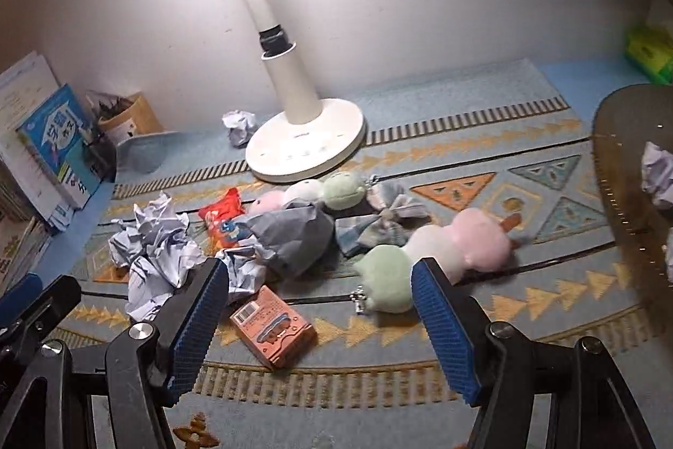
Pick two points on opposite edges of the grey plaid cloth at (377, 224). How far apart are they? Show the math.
Actual size ≈ 7.7 cm
Endpoints: (344, 255), (410, 195)
Size in pixels = √((410 - 344)² + (255 - 195)²) = 89 px
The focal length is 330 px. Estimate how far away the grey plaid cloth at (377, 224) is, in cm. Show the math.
Depth = focal length × actual size / size in pixels = 330 × 7.7 / 89 = 28.6 cm
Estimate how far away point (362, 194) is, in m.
0.286
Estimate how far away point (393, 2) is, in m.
0.371
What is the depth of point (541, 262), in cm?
19.8
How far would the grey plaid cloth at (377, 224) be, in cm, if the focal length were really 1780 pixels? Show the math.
Depth = focal length × actual size / size in pixels = 1780 × 7.7 / 89 = 154.0 cm
